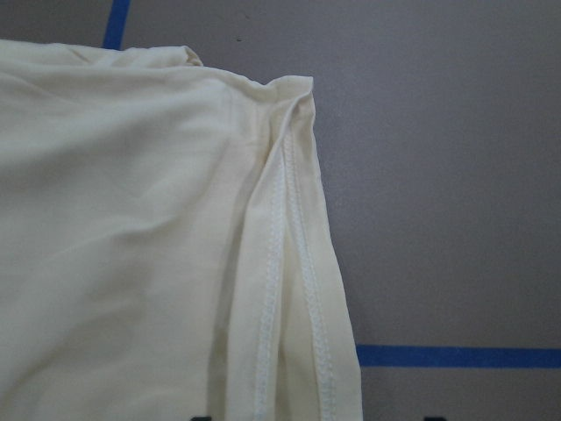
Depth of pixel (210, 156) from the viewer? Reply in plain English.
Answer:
From where the picture was taken, pixel (210, 156) is about 209 millimeters away.
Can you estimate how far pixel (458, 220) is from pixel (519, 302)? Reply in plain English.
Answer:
distance from pixel (519, 302) to pixel (458, 220) is roughly 55 millimeters
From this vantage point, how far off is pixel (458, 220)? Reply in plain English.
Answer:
The range from the camera to pixel (458, 220) is 237 millimeters.
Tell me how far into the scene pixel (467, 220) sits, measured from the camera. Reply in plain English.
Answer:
Seen from the camera, pixel (467, 220) lies at a depth of 238 millimeters.
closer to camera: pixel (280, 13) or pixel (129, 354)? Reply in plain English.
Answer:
Of pixel (280, 13) and pixel (129, 354), the camera is closer to pixel (129, 354).
